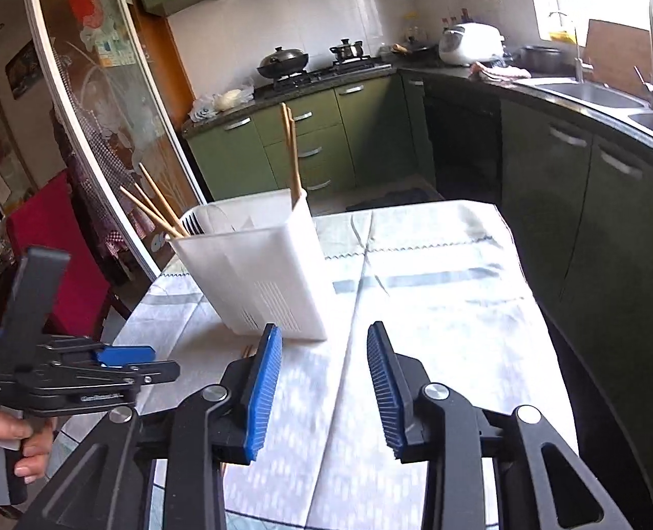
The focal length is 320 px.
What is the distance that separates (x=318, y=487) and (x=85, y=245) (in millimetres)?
1357

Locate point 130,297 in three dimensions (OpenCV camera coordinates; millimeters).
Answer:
(-1340, 233, 1856)

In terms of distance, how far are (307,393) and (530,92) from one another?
95.3cm

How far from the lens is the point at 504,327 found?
290 mm

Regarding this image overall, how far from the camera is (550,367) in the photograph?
237mm

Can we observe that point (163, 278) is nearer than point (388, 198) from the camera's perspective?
Yes

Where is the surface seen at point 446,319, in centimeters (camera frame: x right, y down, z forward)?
(13.0, 5.9, 32.1)

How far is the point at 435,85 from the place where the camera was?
3.896 feet

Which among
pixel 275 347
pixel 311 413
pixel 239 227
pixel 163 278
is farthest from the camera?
pixel 163 278

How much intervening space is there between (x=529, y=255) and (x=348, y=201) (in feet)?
4.021

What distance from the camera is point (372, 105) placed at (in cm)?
161.6

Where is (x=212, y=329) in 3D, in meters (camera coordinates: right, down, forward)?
(-0.154, 0.088, 0.403)

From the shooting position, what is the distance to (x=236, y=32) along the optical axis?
165.3cm

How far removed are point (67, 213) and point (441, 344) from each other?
4.361 feet

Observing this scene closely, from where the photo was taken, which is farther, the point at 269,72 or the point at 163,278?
the point at 269,72

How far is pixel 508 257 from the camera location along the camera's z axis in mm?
360

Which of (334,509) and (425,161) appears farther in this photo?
(425,161)

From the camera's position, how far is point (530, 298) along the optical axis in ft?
0.990

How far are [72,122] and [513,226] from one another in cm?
153.4

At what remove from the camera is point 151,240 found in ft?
3.508

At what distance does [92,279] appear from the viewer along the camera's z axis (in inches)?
42.44

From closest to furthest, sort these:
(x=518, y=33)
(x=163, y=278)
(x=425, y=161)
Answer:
(x=163, y=278) → (x=518, y=33) → (x=425, y=161)

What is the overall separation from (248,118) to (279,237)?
5.160 feet
